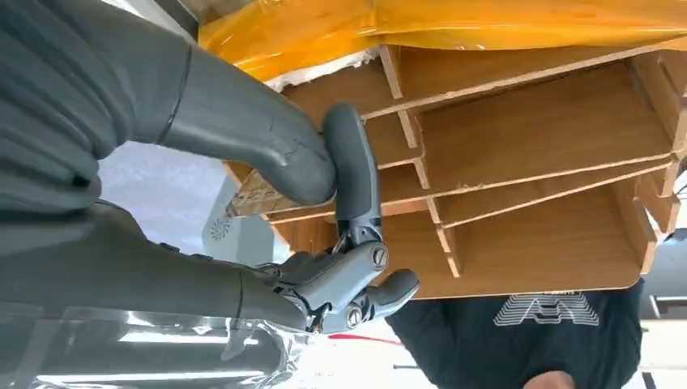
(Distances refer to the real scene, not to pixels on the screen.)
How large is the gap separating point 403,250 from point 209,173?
1998mm

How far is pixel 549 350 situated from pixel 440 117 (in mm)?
731

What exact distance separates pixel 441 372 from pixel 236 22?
0.720 metres

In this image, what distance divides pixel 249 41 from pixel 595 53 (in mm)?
138

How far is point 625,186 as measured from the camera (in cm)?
19.1

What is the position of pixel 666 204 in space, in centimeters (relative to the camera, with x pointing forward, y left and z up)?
(15.9, -14.8, -0.3)

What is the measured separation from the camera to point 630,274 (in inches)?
7.42

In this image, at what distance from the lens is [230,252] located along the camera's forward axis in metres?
1.250

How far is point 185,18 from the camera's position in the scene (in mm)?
184

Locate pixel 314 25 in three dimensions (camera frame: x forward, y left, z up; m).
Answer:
(0.140, 0.012, 0.069)

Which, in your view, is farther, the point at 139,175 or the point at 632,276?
the point at 139,175

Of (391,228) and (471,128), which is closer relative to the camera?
(471,128)

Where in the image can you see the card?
(250,195)

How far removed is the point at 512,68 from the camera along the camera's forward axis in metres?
0.130

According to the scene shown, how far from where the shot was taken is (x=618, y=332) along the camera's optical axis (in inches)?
29.01

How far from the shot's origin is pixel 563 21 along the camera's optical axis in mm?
116

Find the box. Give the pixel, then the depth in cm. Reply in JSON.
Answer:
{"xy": [527, 138], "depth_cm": 16.5}

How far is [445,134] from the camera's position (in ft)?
0.606

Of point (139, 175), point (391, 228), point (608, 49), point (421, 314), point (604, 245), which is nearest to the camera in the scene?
point (608, 49)
